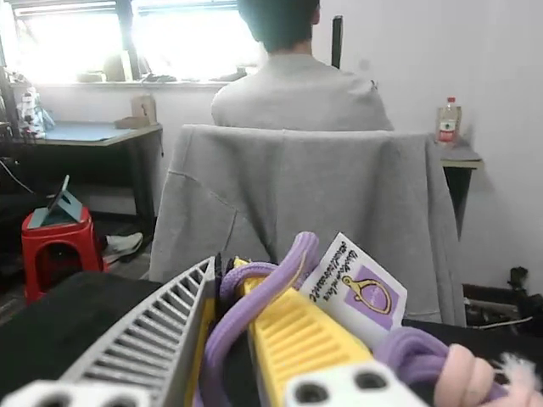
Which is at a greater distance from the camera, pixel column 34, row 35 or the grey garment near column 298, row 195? pixel column 34, row 35
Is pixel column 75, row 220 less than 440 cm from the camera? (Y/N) Y
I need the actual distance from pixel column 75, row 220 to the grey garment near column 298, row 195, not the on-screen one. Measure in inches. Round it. ~61 in
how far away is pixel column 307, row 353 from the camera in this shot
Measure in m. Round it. ~0.09 m
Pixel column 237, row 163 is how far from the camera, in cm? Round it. ~71 cm
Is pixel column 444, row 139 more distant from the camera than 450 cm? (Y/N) N
